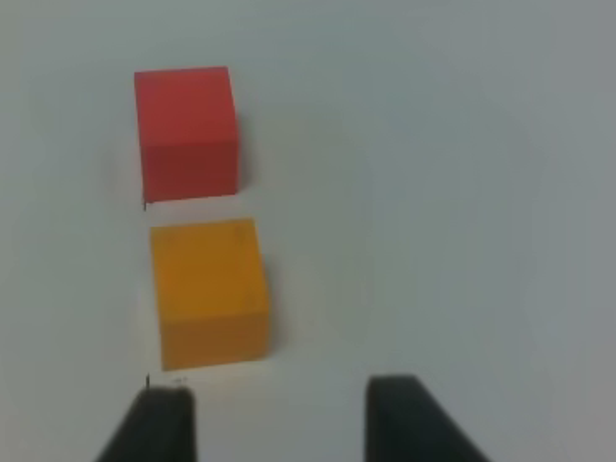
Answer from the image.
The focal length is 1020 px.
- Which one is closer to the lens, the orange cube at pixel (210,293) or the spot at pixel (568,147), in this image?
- the orange cube at pixel (210,293)
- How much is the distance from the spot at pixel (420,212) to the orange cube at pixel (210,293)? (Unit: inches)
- 4.7 in
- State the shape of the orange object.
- It is shaped like a cube.
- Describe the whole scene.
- A red cube and an orange cube sit one above the other on the left side of a plain, pale grey surface. Two dark, blurry gripper fingers reach in from the bottom edge, and the right side of the surface is empty.
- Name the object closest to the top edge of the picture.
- A red cube
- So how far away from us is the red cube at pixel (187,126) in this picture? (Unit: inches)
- 15.7 in
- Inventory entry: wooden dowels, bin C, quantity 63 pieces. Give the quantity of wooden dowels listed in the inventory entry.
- 63 pieces
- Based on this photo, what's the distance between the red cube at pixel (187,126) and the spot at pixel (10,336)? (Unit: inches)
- 4.1 in
